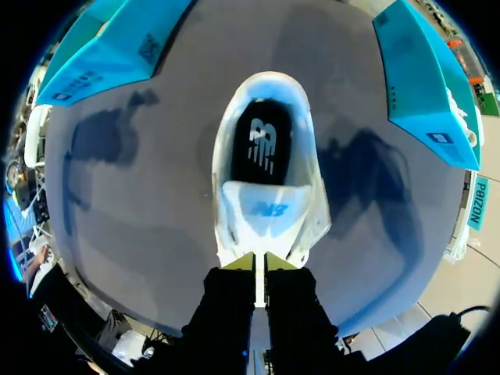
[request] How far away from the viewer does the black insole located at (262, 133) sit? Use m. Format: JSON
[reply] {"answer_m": 0.167}
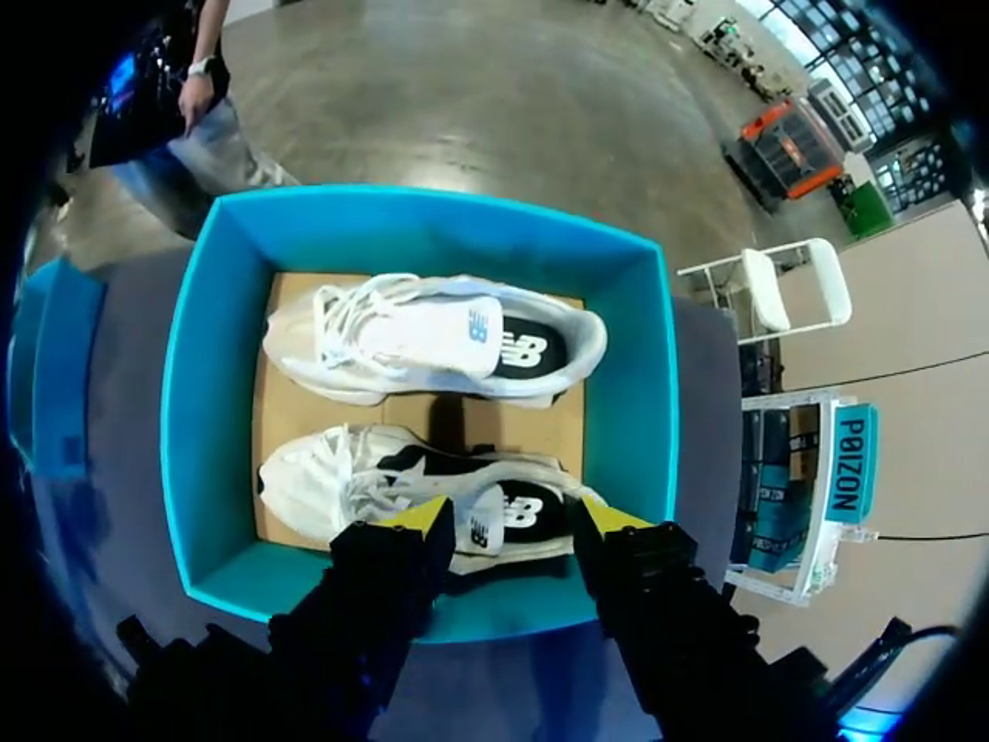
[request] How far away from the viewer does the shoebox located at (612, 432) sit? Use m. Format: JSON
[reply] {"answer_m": 0.296}
